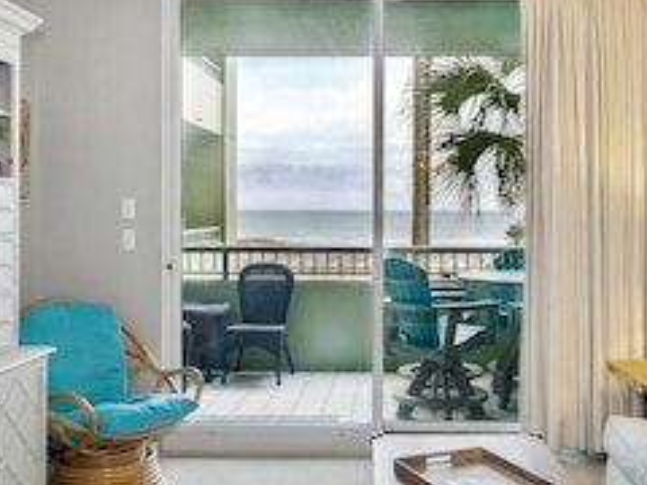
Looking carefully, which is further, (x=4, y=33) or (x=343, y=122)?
(x=343, y=122)

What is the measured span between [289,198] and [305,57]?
79 cm

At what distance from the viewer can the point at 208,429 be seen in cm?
434

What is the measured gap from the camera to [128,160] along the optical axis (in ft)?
14.1

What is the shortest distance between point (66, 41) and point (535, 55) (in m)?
2.50

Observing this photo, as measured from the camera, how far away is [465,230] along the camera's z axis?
170 inches

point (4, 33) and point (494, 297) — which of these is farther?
point (494, 297)

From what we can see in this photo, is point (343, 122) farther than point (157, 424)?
Yes

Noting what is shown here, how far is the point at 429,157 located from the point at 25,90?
2.18m

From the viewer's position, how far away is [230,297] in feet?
15.0

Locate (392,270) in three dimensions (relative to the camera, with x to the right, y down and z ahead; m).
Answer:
(0.39, 0.15, 4.34)

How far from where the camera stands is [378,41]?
4231 millimetres

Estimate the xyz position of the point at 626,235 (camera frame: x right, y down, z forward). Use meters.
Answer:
(1.58, -0.04, 4.00)

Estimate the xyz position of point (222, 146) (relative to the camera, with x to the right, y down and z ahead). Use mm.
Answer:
(-554, -546, 4459)

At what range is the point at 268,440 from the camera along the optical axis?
14.1 ft

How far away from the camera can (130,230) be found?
14.1 feet

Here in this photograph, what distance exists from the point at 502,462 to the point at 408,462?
0.32m

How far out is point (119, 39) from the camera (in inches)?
168

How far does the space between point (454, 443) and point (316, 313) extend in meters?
1.83

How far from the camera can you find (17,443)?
314cm

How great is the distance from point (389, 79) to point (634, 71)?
4.22 ft
